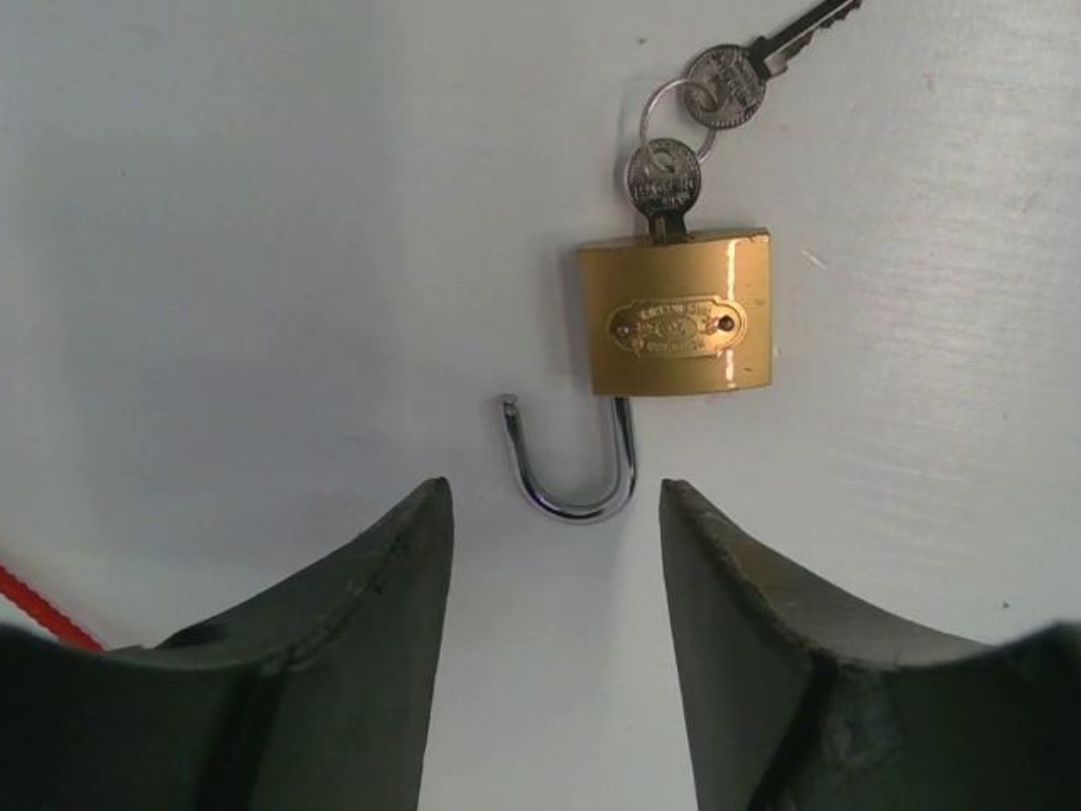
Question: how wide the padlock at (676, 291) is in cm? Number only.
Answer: 3.6

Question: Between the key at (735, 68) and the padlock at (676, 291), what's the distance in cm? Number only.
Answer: 4.2

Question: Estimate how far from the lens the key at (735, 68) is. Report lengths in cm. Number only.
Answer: 13.3

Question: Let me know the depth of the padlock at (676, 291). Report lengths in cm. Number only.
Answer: 14.0

